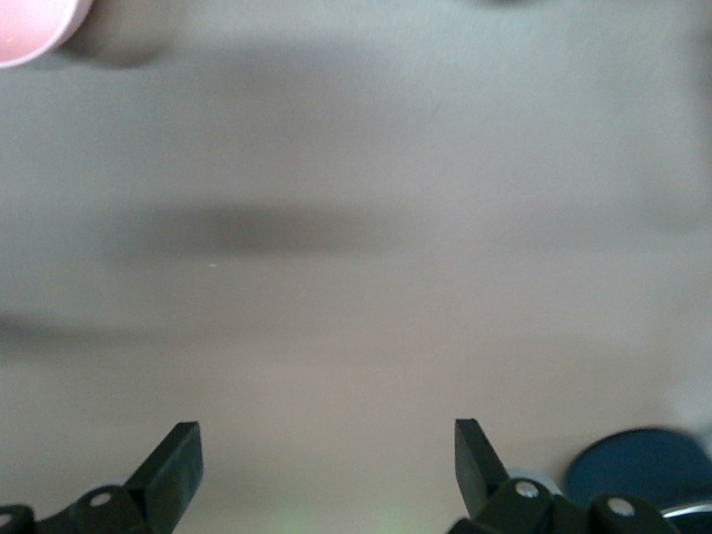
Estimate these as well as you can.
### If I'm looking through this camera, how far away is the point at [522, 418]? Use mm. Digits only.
436

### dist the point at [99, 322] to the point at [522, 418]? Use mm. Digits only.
413

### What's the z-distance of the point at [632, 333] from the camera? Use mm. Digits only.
386

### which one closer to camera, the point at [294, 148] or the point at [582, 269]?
point at [294, 148]

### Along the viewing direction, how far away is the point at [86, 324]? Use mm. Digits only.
378

